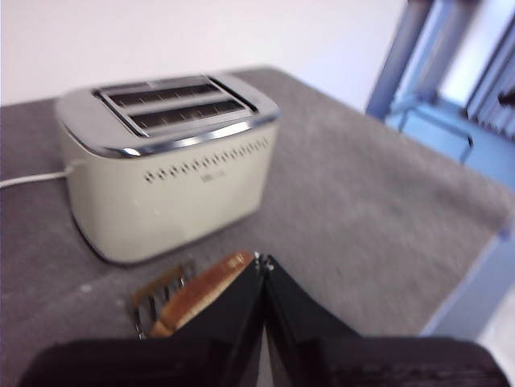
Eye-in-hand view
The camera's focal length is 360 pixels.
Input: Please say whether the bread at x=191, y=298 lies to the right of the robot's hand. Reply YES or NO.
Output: NO
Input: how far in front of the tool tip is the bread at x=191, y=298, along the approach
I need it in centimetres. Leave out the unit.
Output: 12.5
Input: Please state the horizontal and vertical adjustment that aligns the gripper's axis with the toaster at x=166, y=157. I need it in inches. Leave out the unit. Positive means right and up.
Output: -3.8, -0.9
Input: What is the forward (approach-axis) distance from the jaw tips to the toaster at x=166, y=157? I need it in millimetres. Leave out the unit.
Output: 243
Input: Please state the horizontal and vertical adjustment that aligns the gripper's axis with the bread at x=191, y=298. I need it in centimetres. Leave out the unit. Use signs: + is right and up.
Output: -5.6, -10.5
